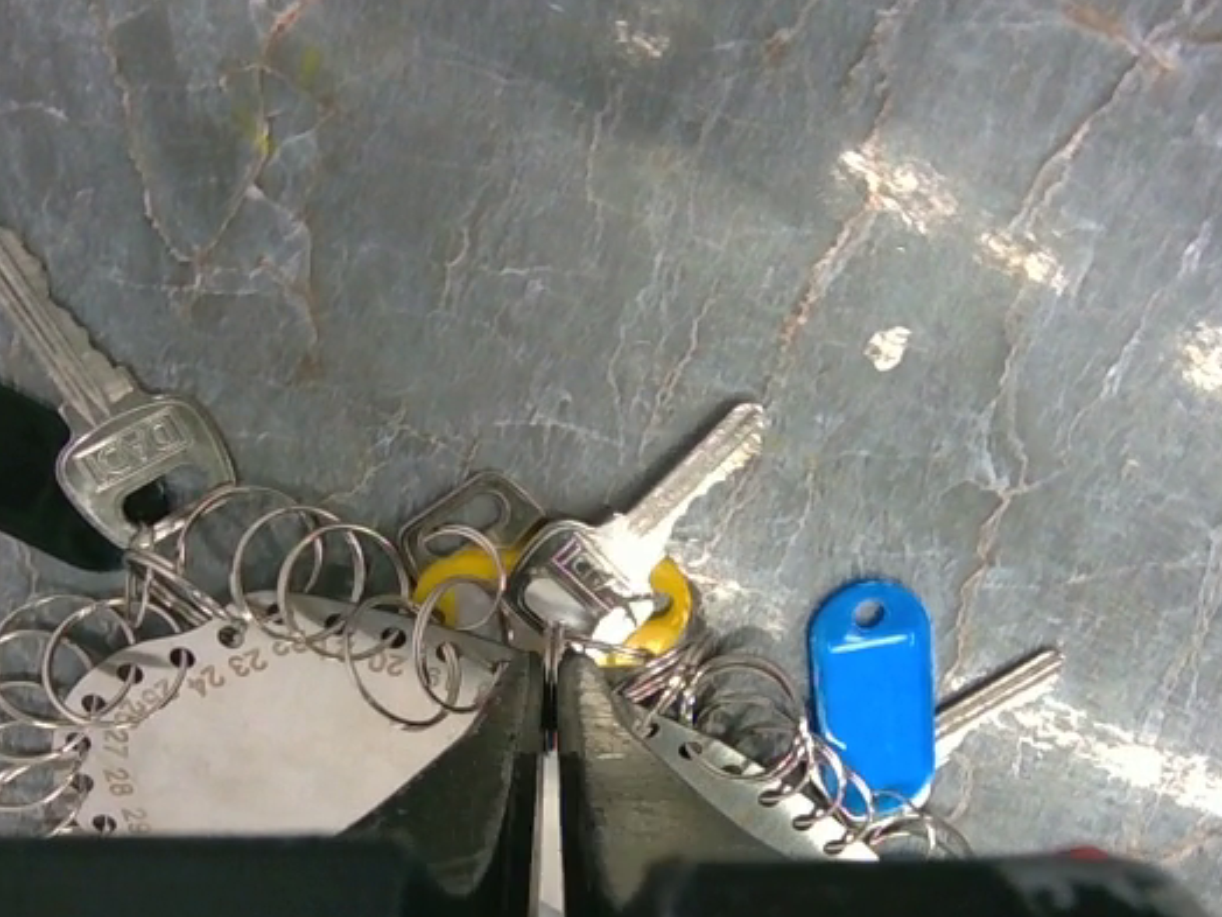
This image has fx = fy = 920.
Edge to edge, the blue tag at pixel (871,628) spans 2.3 centimetres.
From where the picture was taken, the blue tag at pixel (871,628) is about 16.7 centimetres away.
